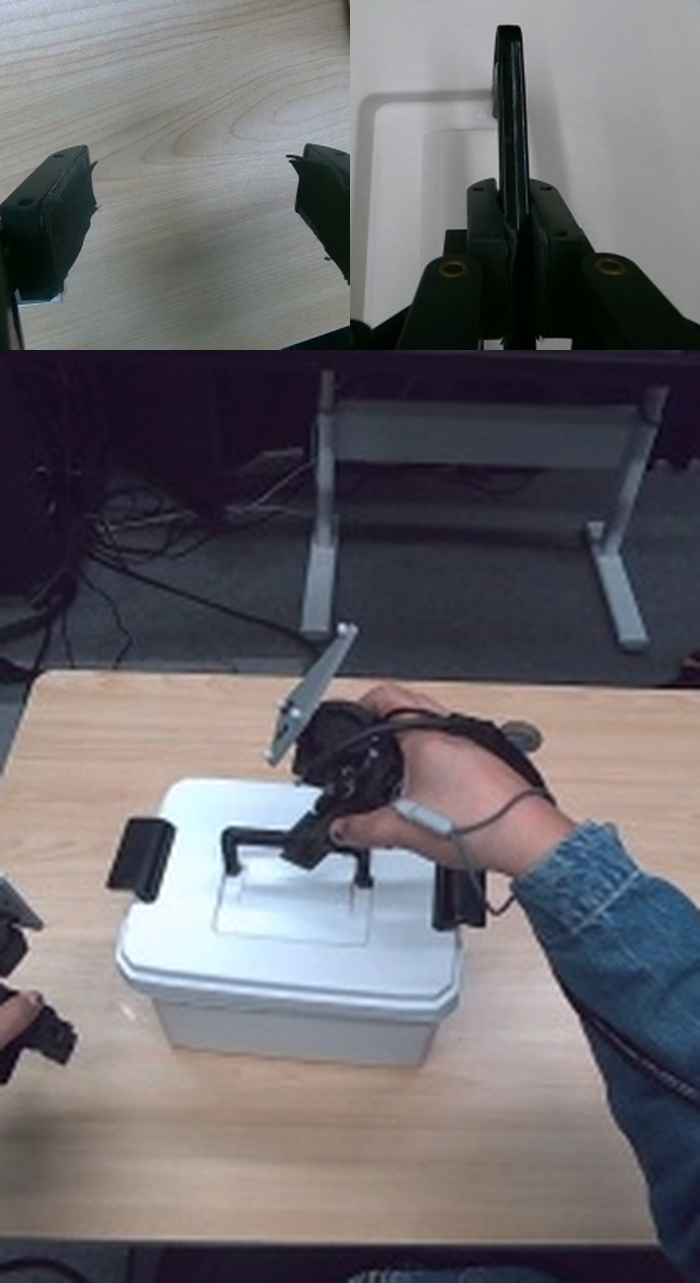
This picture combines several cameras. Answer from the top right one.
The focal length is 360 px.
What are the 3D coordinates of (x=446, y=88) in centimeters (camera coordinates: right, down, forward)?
(-4.1, -4.5, 18.4)

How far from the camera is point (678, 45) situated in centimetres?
19.5

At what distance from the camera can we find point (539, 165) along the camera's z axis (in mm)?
174

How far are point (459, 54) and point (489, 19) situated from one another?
2.6 centimetres

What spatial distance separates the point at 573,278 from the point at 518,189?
0.03 metres

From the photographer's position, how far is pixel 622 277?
7.1cm

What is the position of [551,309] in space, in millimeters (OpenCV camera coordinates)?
(5, 28, 78)

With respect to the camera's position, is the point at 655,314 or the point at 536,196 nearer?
the point at 655,314

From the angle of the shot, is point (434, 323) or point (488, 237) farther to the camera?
point (488, 237)

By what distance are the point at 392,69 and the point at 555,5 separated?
0.09 m

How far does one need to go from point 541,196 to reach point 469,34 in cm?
12.9

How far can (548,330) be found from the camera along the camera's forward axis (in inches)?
3.08

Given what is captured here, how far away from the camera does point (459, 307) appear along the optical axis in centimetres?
6.0

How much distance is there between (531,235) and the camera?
90mm

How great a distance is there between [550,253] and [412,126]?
0.13 m

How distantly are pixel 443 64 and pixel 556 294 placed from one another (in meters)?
0.15

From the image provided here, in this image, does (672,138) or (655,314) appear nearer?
(655,314)

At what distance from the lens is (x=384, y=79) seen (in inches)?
7.24

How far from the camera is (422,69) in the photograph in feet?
0.61

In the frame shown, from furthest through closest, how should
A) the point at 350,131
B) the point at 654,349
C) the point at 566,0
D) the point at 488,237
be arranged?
the point at 566,0 > the point at 350,131 > the point at 488,237 > the point at 654,349

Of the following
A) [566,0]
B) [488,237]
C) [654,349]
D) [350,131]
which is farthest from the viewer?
[566,0]

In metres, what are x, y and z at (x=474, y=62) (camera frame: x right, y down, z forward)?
(-0.026, -0.058, 0.188)

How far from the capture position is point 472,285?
0.215 ft
